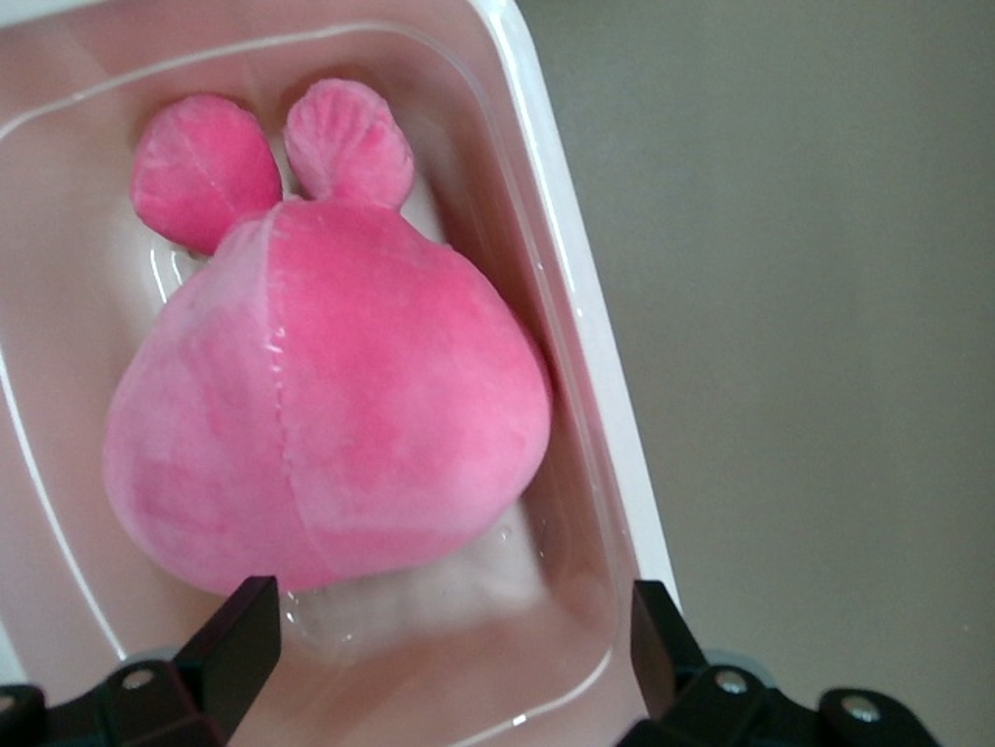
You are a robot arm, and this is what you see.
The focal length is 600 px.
Q: Range to the toy?
A: 0.191 meters
Q: What's the spatial distance between the toy at (327, 420) and the tub at (577, 326)?
A: 0.087 meters
Q: I'm curious how wide the toy is.
A: 0.140 meters
Q: Tell me how far into the scene the tub sits, measured from the camera.
A: 0.201 meters
